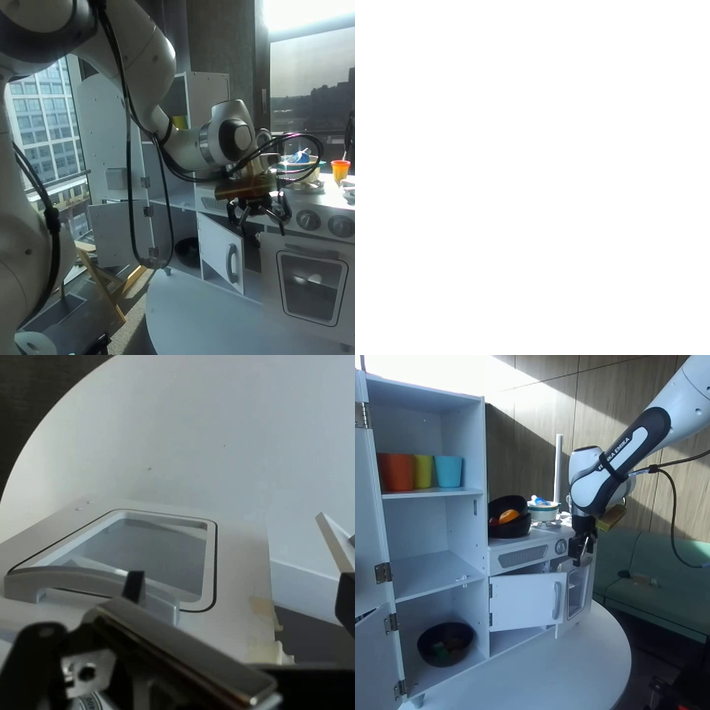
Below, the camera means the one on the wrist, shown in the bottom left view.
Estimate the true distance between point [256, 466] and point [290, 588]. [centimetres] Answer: Approx. 17.5 centimetres.
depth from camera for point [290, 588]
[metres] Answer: Approx. 0.482 metres.
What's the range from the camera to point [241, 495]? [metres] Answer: Approx. 0.530 metres.
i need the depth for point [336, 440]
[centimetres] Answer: Approx. 47.8 centimetres.
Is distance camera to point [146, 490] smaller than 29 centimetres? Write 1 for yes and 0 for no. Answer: 0
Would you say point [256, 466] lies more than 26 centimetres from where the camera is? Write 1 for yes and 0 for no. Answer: 1
